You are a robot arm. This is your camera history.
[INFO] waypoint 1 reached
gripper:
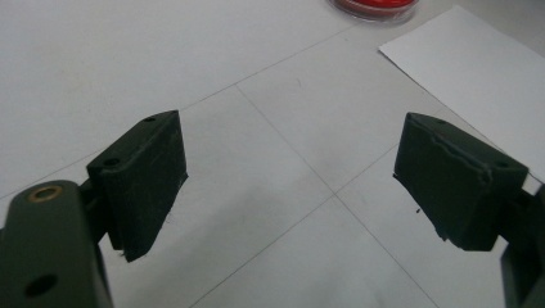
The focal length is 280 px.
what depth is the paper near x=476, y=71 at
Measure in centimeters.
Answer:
20.0 centimeters or so.
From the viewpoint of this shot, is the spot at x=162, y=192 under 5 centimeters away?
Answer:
no
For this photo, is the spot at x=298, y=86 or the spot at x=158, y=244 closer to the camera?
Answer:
Going with the spot at x=158, y=244.
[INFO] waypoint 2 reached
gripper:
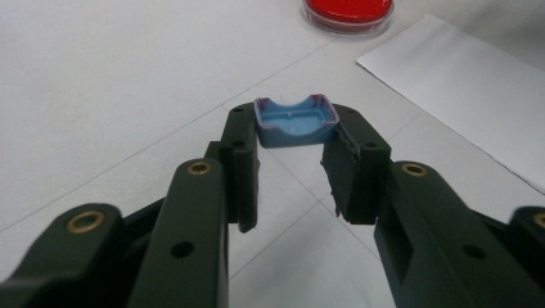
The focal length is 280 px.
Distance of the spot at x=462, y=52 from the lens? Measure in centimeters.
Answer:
Roughly 22.6 centimeters.
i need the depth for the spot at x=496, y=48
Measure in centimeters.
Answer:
Maybe 23.0 centimeters.
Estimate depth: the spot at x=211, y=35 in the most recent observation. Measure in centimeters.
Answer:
Roughly 23.2 centimeters from the viewpoint.
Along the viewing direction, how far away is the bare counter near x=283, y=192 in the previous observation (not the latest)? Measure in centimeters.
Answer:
14.2 centimeters.
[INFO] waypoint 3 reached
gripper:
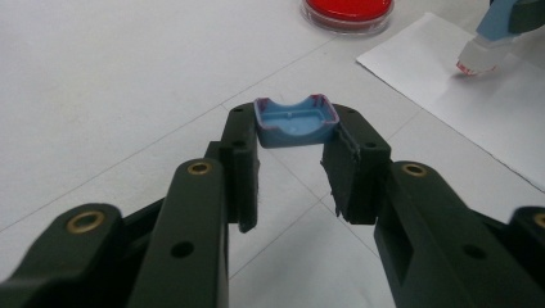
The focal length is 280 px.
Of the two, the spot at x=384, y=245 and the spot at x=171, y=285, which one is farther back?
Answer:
It's the spot at x=384, y=245.
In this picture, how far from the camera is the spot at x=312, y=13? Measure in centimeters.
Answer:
About 23.3 centimeters from the camera.
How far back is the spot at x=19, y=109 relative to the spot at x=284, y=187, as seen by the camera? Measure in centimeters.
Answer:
The spot at x=19, y=109 is farther by 2.6 centimeters.
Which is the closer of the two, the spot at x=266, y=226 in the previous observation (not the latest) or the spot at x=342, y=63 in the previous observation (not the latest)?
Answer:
The spot at x=266, y=226 in the previous observation (not the latest) sits closer.
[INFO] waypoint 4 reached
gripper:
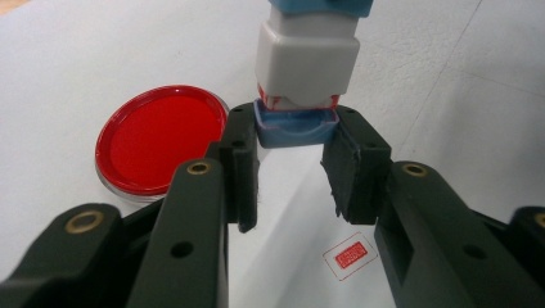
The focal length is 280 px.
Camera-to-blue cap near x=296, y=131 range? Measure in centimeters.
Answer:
9.5 centimeters or so.
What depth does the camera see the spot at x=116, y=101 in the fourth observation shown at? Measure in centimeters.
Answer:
19.9 centimeters.
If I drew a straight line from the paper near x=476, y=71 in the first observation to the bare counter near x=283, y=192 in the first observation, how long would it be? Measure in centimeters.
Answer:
Looks like 17.3 centimeters.
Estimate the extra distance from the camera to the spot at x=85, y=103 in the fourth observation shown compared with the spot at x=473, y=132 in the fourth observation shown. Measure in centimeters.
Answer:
Close to 4.0 centimeters.
